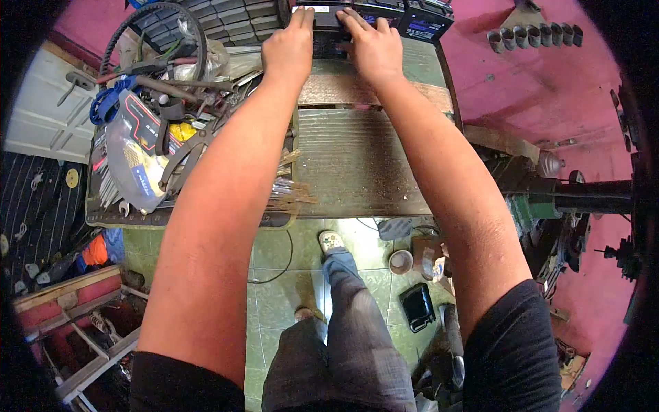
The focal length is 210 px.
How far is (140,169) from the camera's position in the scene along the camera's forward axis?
0.276 meters

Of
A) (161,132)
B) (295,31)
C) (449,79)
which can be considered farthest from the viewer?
(449,79)

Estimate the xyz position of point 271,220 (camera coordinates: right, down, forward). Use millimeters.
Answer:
(-95, 25, 339)

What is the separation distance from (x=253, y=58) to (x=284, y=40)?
12.7cm

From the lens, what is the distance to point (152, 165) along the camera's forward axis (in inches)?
11.21

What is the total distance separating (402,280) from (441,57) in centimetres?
113.7

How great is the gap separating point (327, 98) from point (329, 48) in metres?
0.105

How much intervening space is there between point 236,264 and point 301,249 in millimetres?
982

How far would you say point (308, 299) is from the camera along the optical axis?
1147mm

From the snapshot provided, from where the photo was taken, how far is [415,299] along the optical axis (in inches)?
44.74

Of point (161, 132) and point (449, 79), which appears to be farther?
point (449, 79)

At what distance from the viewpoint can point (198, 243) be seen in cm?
13.9

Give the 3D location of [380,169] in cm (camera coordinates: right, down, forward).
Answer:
(9.4, -6.8, 38.2)

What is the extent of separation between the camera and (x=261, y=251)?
111.2 centimetres

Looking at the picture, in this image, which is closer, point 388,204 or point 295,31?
point 295,31

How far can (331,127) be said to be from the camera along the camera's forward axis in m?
0.375

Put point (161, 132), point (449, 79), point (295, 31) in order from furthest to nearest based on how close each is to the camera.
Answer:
point (449, 79)
point (161, 132)
point (295, 31)

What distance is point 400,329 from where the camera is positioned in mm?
1162

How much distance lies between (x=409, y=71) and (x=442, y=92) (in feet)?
0.292

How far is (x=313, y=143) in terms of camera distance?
37.2 cm

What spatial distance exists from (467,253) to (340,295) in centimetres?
65.9

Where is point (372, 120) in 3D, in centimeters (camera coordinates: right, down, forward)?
(8.3, -16.3, 37.8)
